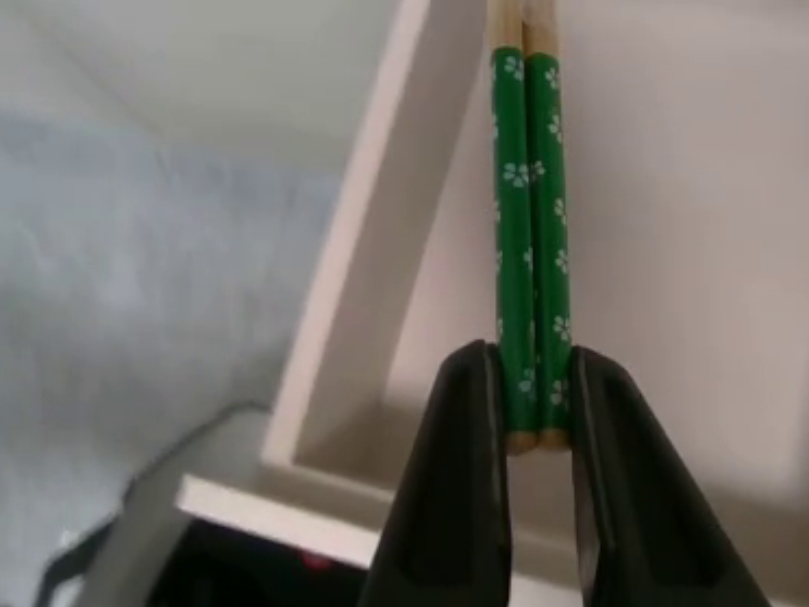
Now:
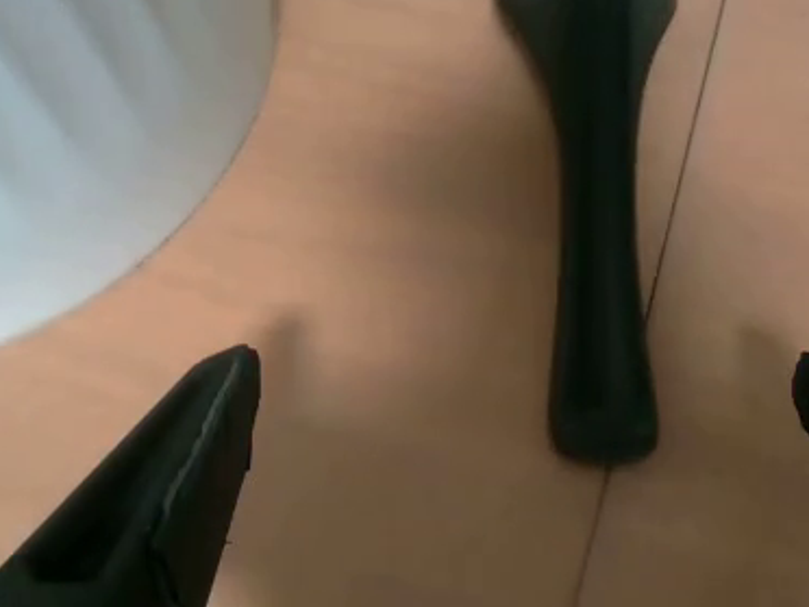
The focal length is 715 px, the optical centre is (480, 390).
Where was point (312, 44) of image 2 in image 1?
out of view
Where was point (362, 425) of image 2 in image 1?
out of view
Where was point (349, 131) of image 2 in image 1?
out of view
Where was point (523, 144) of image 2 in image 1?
out of view
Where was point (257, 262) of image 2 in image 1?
out of view
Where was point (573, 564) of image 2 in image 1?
out of view
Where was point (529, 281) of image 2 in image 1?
out of view
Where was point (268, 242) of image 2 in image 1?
out of view
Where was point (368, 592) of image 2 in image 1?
out of view
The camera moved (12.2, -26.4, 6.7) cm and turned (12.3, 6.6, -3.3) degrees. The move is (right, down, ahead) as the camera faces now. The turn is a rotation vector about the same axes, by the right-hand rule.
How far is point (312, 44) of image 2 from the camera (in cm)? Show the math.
Match in image 1: out of view, so can't triangulate
Depth ≈ 19.9 cm
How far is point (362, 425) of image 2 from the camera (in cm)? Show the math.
Match in image 1: out of view, so can't triangulate
Depth ≈ 16.2 cm
